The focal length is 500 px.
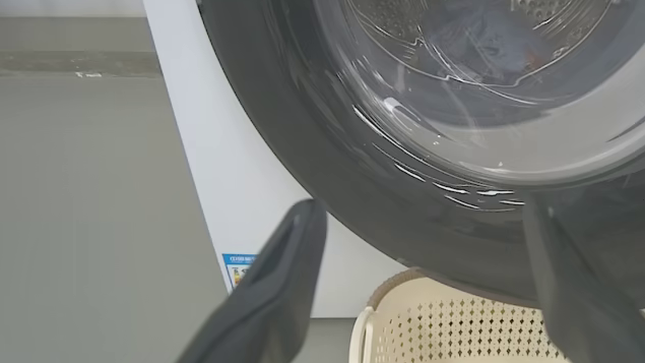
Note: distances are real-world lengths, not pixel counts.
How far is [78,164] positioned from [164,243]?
0.29 metres

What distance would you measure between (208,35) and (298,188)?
0.18 metres

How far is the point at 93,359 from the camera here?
67.0 cm

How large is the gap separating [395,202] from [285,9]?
17.9 cm

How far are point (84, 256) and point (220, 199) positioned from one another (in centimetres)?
35.4

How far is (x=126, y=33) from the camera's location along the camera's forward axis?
1.18 meters

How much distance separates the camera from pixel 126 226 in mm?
858

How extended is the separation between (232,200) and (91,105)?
28.50 inches

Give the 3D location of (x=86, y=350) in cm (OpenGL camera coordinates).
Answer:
(-27.1, -19.6, -68.1)

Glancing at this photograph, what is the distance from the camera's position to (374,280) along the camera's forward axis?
0.59m

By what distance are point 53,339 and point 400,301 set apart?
0.43m

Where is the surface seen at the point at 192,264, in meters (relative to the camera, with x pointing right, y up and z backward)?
(-0.176, -0.115, -0.774)

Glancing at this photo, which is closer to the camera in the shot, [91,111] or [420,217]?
[420,217]

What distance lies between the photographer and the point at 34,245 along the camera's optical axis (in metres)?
0.84

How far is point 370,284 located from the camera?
1.960 feet

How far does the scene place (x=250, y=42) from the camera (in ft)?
1.33

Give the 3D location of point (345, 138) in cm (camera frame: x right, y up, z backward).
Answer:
(2.0, 3.6, -42.8)

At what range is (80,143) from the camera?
40.67 inches

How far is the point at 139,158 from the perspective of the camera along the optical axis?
98.3 centimetres
